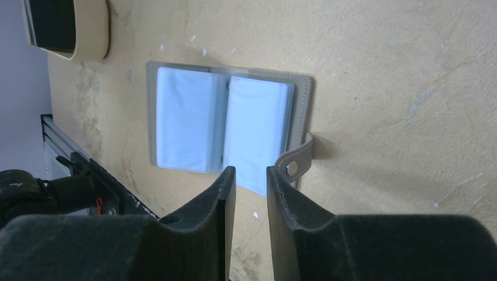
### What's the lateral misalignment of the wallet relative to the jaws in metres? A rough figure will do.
left by 0.02 m

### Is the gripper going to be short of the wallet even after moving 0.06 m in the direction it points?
yes

